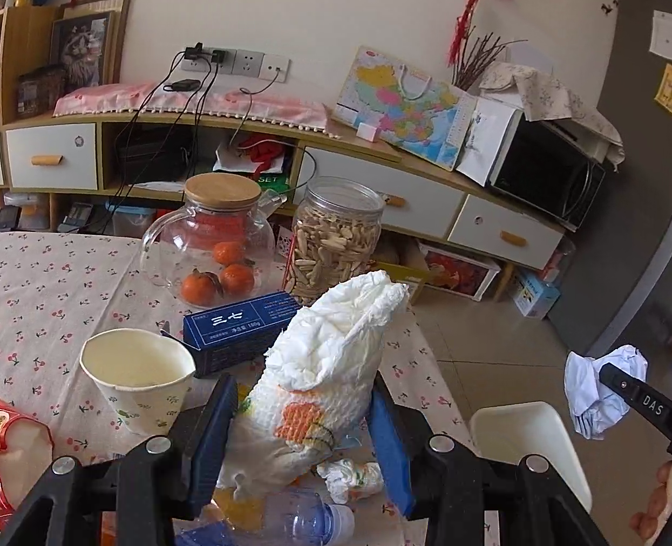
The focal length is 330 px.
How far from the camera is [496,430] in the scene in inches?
17.71

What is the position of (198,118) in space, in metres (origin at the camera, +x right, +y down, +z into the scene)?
(-0.323, -0.386, 0.704)

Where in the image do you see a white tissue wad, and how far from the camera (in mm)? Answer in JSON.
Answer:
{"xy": [329, 369], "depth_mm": 100}

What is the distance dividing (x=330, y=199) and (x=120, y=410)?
263 millimetres

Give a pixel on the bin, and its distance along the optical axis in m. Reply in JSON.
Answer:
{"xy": [523, 429], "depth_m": 0.468}

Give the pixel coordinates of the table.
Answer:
(9, 288)

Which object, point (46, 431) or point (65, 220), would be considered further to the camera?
point (65, 220)

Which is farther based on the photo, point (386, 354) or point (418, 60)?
point (418, 60)

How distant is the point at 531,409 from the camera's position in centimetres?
44.6

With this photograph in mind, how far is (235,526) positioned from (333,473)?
9.2 cm

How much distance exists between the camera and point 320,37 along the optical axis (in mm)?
854

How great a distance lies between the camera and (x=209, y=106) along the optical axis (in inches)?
28.32

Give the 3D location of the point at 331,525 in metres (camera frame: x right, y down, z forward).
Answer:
(0.001, 0.169, 0.177)

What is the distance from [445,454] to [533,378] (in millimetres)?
1099

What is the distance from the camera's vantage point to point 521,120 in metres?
0.735

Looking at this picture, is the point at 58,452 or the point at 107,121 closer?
the point at 58,452

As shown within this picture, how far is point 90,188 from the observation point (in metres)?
0.735

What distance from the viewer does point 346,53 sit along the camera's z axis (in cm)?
89.0

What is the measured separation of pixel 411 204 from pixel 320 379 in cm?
87.7

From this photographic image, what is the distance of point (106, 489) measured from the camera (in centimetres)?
5.1
